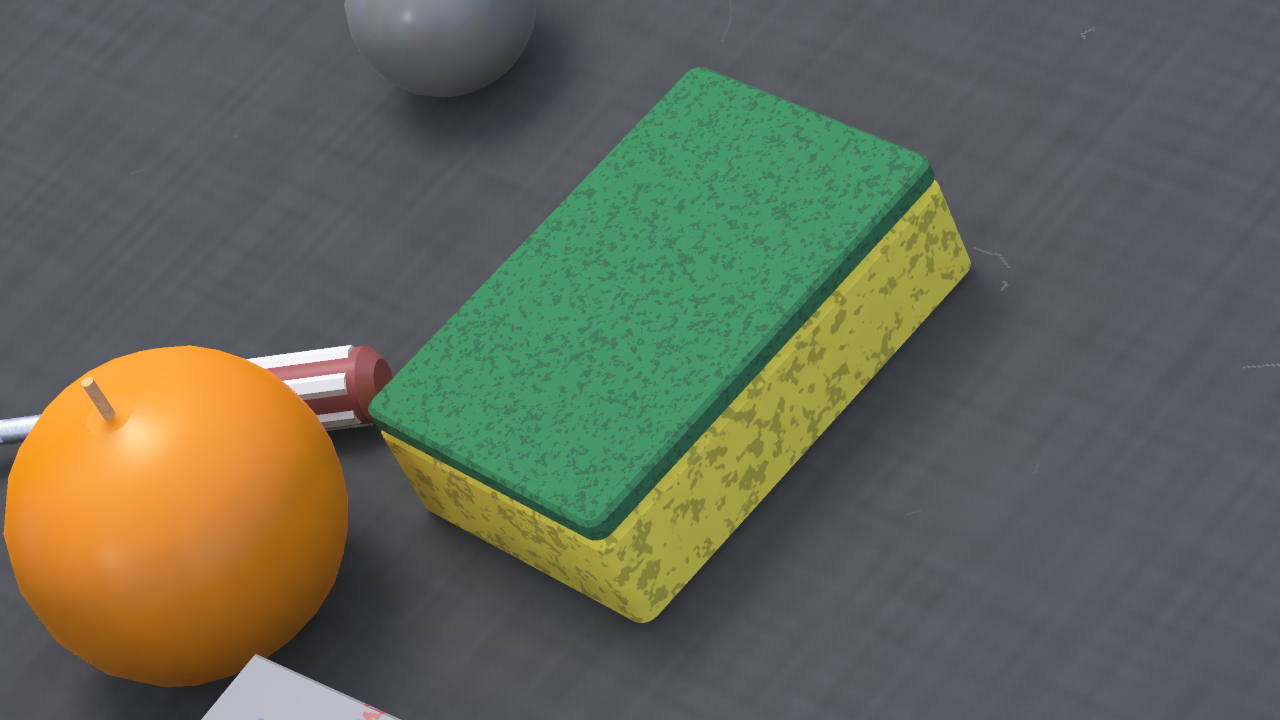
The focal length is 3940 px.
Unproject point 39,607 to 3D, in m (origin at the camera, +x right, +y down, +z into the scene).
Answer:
(-0.117, 0.048, 0.769)

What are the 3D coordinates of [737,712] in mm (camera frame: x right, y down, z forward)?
(18, 66, 742)

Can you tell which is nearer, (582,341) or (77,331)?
(582,341)

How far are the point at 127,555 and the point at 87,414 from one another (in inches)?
1.24

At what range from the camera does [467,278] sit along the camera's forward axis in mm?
848

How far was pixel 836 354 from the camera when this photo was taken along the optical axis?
30.49 inches

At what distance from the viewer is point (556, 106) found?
2.873 feet

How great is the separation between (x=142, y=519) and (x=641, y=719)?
10.2 cm

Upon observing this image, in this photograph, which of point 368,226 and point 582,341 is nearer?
point 582,341

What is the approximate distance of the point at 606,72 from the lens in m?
0.88

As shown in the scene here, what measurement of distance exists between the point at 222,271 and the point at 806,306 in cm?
17.0

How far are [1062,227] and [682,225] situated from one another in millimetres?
78

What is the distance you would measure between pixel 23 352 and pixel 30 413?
2.0 centimetres

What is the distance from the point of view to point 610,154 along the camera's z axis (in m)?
0.81

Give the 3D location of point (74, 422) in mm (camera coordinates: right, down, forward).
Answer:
(-110, 12, 765)

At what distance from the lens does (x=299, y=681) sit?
28.63 inches

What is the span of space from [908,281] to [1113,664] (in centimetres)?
10.1

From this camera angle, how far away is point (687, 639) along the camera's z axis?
759mm

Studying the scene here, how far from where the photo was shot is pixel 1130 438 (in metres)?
0.75

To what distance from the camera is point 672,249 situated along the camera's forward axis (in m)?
0.78
